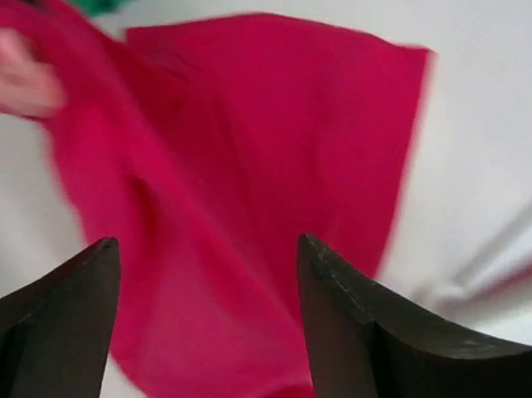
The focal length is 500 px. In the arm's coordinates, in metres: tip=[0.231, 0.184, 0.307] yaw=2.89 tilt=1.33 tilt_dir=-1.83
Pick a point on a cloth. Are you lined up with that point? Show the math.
Cloth: pixel (216, 140)
Spot straight below the gripper: (218, 337)
Gap right in the image ≈ -0.003 m
Gap up in the image ≈ 0.193 m
Image right, in the arm's axes = (cos(yaw), sin(yaw)) = (cos(2.89), sin(2.89)) = (-0.969, 0.249)
Image up, in the arm's axes = (-sin(yaw), cos(yaw)) = (-0.249, -0.969)
Move = gap right · image right + gap up · image up = -0.003 · (-0.969, 0.249) + 0.193 · (-0.249, -0.969) = (-0.045, -0.188) m
New position = tip + move = (0.231, 0.184) + (-0.045, -0.188) = (0.186, -0.004) m
Length of the move = √((-0.045)² + (-0.188)²) = 0.193 m
Lined up (within 0.02 m)? 0.193 ≥ 0.02, so no
